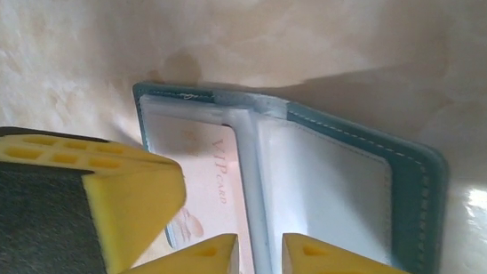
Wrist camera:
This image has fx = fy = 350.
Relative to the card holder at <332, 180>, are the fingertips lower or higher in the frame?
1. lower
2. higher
1
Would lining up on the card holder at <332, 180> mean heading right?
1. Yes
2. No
1
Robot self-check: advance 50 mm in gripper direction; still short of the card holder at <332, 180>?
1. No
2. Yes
1
